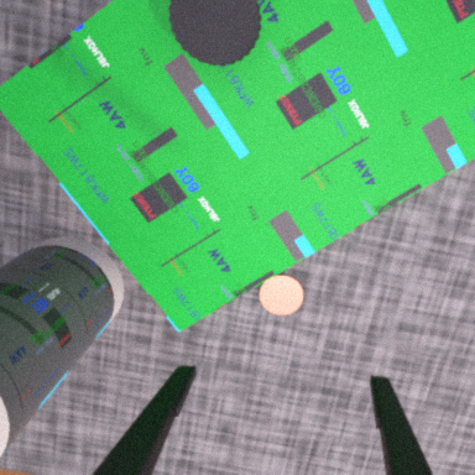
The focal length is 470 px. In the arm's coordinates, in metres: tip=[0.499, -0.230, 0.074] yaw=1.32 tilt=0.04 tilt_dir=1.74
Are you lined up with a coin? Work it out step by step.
Coin: pixel (281, 295)
Going straight down, the gripper lands at: (290, 272)
Gap right in the image ≈ -0.005 m
Gap up in the image ≈ -0.014 m
Image right, in the arm's axes = (cos(yaw), sin(yaw)) = (cos(1.32), sin(1.32)) = (0.248, 0.969)
Image up, in the arm's axes = (-sin(yaw), cos(yaw)) = (-0.969, 0.248)
Move = gap right × image right + gap up × image up = -0.005 × (0.248, 0.969) + (-0.014) × (-0.969, 0.248) = (0.012, -0.008) m
New position = tip + move = (0.499, -0.230) + (0.012, -0.008) = (0.511, -0.238) m
Distance to move = √(0.012² + (-0.008)²) = 0.014 m
Lined up (within 0.02 m)? 0.014 < 0.02, so yes
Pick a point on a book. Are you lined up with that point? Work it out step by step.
Book: pixel (262, 131)
Going straight down, the gripper lands at: (290, 272)
Gap right in the image ≈ -0.016 m
Gap up in the image ≈ 0.080 m
Image right, in the arm's axes = (cos(yaw), sin(yaw)) = (cos(1.32), sin(1.32)) = (0.248, 0.969)
Image up, in the arm's axes = (-sin(yaw), cos(yaw)) = (-0.969, 0.248)
Move = gap right × image right + gap up × image up = -0.016 × (0.248, 0.969) + 0.080 × (-0.969, 0.248) = (-0.081, 0.004) m
New position = tip + move = (0.499, -0.230) + (-0.081, 0.004) = (0.418, -0.226) m
Distance to move = √((-0.081)² + 0.004²) = 0.081 m
Lined up (within 0.02 m)? 0.081 ≥ 0.02, so no
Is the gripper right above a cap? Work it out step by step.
Cap: pixel (215, 29)
Going straight down, the gripper lands at: (290, 272)
Gap right in the image ≈ -0.036 m
Gap up in the image ≈ 0.126 m
Image right, in the arm's axes = (cos(yaw), sin(yaw)) = (cos(1.32), sin(1.32)) = (0.248, 0.969)
Image up, in the arm's axes = (-sin(yaw), cos(yaw)) = (-0.969, 0.248)
Move = gap right × image right + gap up × image up = -0.036 × (0.248, 0.969) + 0.126 × (-0.969, 0.248) = (-0.131, -0.004) m
New position = tip + move = (0.499, -0.230) + (-0.131, -0.004) = (0.368, -0.234) m
Distance to move = √((-0.131)² + (-0.004)²) = 0.131 m
Lined up (within 0.02 m)? 0.131 ≥ 0.02, so no
